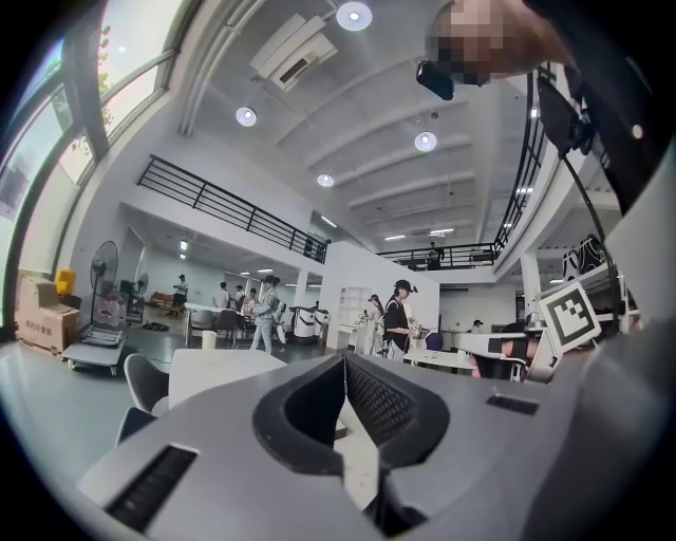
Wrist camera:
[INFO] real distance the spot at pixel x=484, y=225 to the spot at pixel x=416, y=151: 405 cm
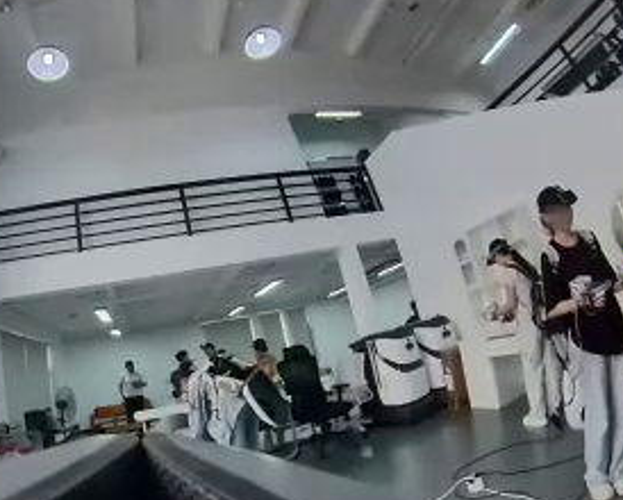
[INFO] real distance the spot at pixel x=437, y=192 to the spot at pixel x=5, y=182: 579 cm
